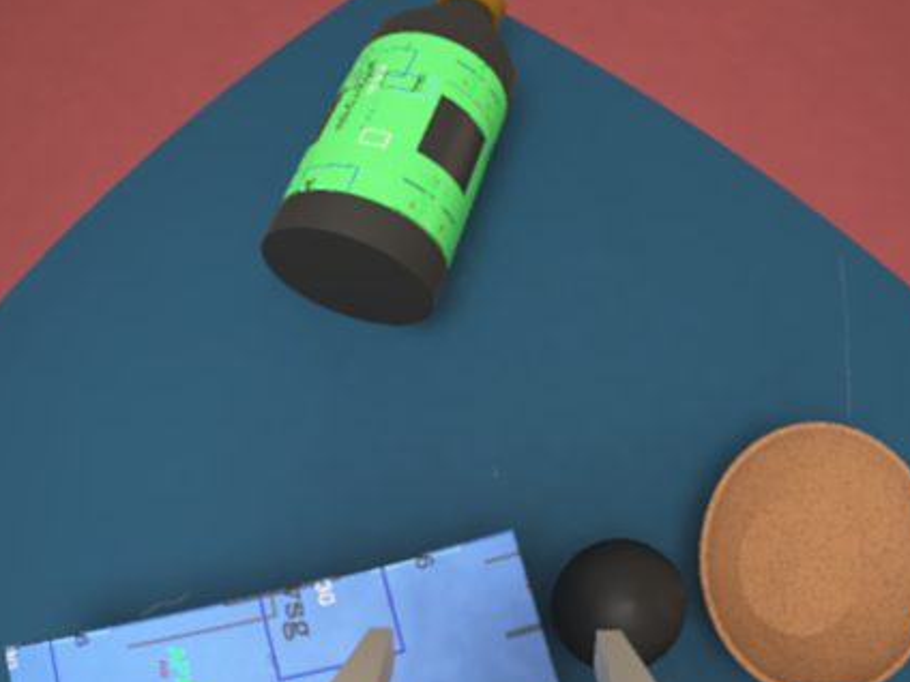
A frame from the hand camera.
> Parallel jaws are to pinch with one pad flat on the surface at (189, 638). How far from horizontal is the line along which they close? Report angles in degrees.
About 90°
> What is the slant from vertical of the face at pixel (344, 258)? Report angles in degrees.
About 0°
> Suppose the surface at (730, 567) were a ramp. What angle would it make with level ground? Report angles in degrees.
About 40°
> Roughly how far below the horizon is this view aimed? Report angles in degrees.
About 66°
